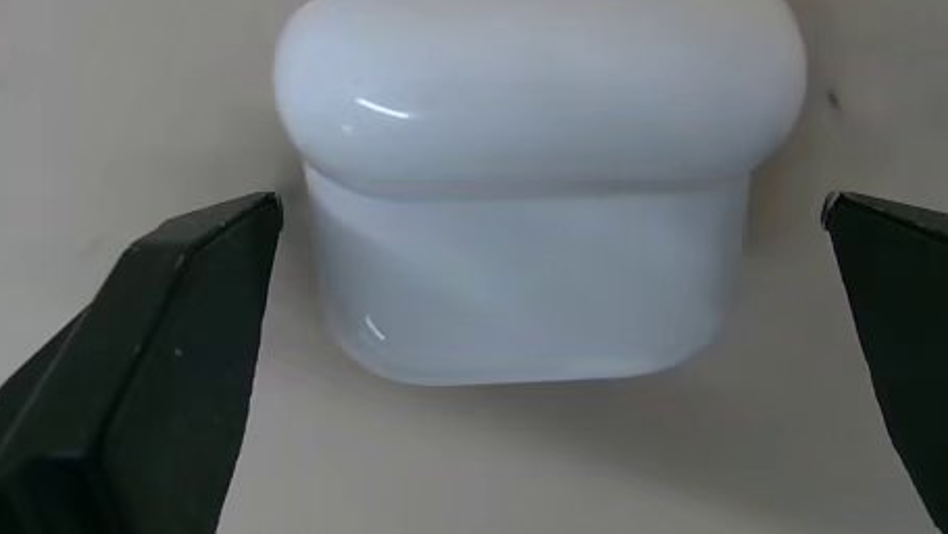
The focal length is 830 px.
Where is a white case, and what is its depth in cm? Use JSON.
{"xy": [538, 180], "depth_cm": 8.1}
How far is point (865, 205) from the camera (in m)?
0.089
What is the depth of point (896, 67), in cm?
9.5
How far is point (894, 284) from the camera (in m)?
0.084
